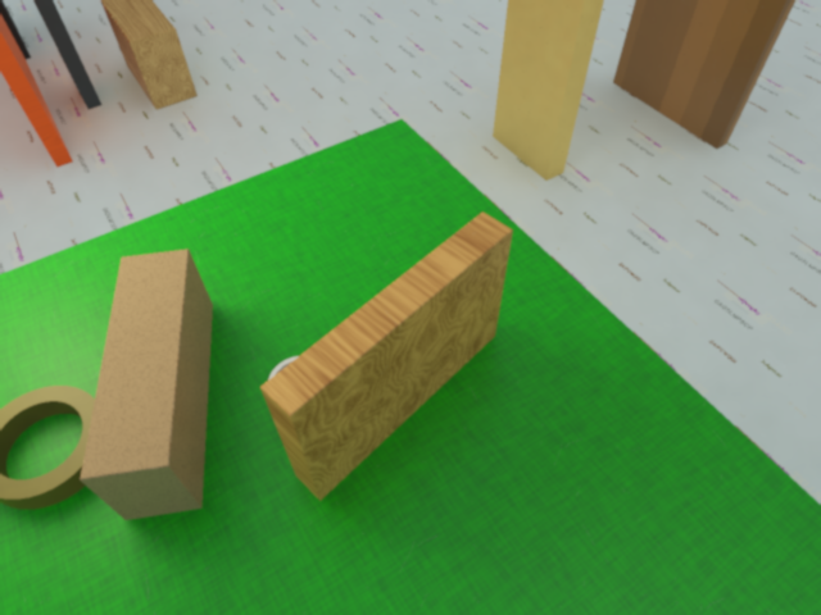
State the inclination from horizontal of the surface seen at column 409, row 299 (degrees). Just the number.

0

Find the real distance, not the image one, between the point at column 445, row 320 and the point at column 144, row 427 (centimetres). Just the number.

25.3

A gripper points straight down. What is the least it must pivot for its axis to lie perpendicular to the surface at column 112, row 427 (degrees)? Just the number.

0

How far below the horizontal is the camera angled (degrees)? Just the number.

52

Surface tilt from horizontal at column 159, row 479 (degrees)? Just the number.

90

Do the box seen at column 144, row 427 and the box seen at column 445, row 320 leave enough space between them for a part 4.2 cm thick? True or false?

True.

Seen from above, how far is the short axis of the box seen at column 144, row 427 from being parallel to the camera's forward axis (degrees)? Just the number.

81

